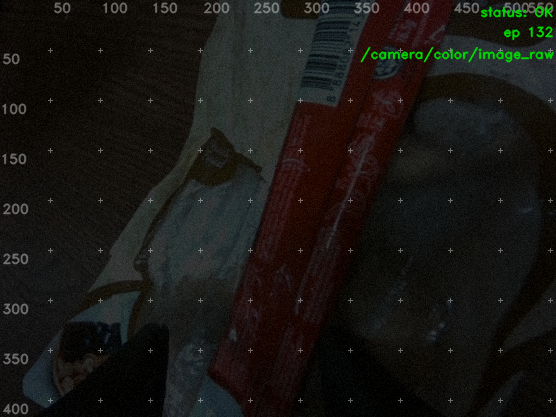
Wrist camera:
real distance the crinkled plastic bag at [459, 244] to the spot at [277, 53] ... 74 mm
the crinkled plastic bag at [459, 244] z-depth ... 91 mm
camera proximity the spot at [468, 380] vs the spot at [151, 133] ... the spot at [468, 380]
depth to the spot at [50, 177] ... 221 mm
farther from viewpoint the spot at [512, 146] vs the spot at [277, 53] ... the spot at [277, 53]
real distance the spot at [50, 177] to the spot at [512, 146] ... 235 mm
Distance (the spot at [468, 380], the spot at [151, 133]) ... 158 mm
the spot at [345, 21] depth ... 94 mm
